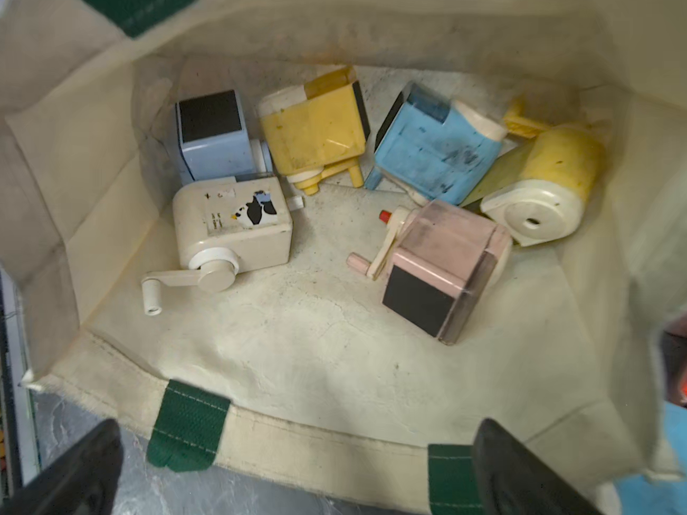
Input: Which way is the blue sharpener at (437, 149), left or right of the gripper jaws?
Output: right
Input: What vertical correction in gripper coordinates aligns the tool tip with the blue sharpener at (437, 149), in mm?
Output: up by 29 millimetres
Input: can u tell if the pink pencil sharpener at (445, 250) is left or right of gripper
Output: right
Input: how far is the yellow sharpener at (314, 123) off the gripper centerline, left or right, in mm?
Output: right by 14 millimetres
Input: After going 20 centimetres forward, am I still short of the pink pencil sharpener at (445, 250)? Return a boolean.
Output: false
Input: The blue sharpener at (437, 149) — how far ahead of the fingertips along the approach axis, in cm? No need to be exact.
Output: roughly 20 centimetres
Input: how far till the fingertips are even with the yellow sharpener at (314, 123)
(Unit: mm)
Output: roughly 216 millimetres
